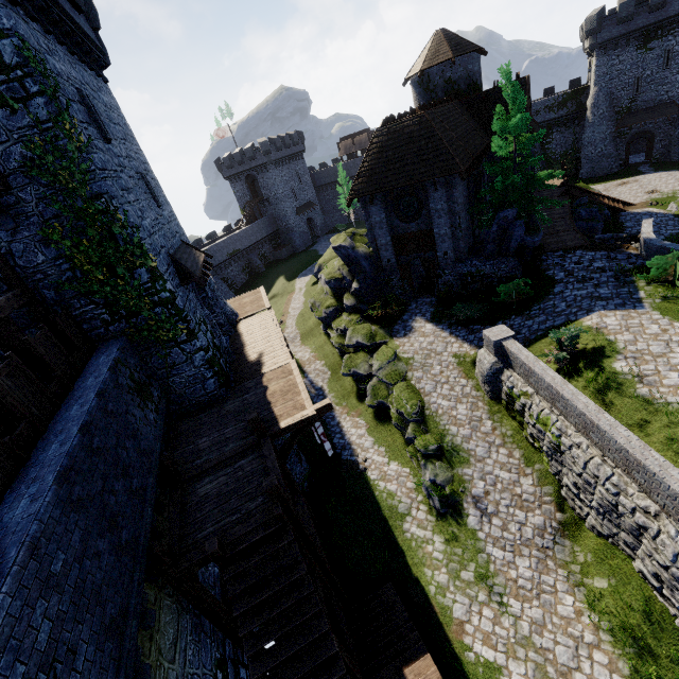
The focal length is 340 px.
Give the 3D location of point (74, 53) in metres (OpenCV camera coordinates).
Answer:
(-9.80, -10.59, 12.57)

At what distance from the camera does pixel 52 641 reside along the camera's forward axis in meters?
4.62

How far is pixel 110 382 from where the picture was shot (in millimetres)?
9555

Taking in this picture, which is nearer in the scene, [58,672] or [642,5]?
[58,672]

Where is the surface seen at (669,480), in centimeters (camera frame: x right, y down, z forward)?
(796, 339, 818)

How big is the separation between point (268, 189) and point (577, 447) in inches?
2192

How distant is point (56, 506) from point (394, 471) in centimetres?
1279

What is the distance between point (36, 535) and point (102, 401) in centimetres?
406

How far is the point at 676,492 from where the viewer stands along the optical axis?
26.2 ft

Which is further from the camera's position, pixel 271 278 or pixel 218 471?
pixel 271 278

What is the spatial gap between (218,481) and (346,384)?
12.8 m

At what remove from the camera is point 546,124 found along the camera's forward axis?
46.5 meters

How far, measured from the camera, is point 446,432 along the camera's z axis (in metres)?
15.3

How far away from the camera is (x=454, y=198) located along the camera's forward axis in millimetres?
19266

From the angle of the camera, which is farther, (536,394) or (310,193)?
(310,193)

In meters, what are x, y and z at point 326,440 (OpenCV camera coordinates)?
(-0.52, 3.94, 13.22)

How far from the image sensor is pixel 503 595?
10.8 meters

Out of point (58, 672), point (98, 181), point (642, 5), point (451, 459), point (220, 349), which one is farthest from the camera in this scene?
point (642, 5)

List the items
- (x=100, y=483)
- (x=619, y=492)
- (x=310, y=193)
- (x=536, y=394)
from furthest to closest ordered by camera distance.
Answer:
(x=310, y=193) → (x=536, y=394) → (x=619, y=492) → (x=100, y=483)

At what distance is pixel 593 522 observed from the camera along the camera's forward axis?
10648 millimetres

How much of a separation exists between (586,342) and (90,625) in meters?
16.5

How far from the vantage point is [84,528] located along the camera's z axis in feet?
20.0

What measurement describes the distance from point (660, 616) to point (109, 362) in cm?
1654
